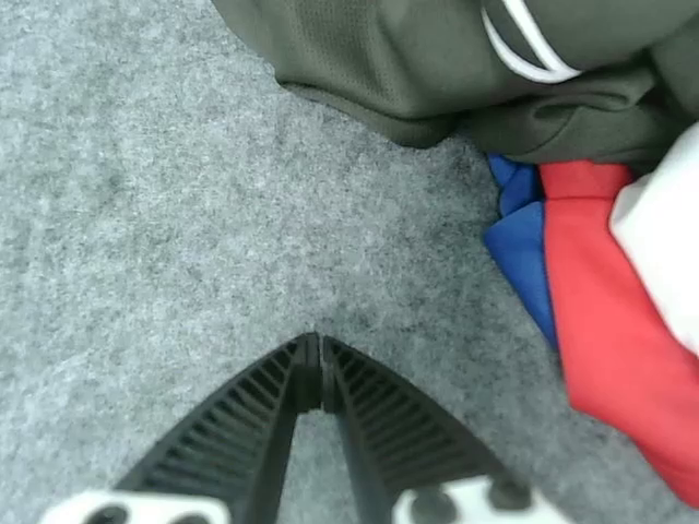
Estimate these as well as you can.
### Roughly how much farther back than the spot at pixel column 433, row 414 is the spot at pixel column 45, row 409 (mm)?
48

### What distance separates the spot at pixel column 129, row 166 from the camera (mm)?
168

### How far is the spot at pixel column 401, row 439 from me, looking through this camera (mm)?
91

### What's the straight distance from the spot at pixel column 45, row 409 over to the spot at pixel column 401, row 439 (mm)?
113

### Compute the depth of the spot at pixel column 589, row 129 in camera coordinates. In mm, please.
136

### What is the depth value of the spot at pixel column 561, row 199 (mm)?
138

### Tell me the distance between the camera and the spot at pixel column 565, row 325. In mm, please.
135

